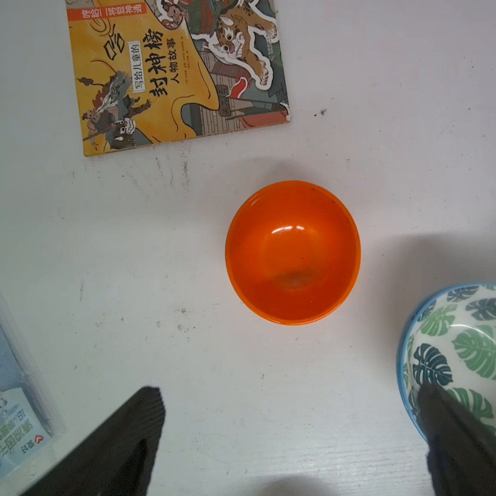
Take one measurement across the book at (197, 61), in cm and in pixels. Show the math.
Physical span ≈ 23.0 cm
Edge pixels: (74, 76), (280, 52)
Span in the image = sqrt((280 - 74)^2 + (76 - 52)^2) = 207 px
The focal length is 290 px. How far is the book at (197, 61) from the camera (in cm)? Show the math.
Distance from the camera = focal length * physical span / span in the image = 290 * 23.0 / 207 = 32.2 cm
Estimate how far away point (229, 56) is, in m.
0.323
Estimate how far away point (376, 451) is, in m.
0.260
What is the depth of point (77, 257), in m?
0.301
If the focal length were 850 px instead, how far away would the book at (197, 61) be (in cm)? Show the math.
Distance from the camera = focal length * physical span / span in the image = 850 * 23.0 / 207 = 94.4 cm
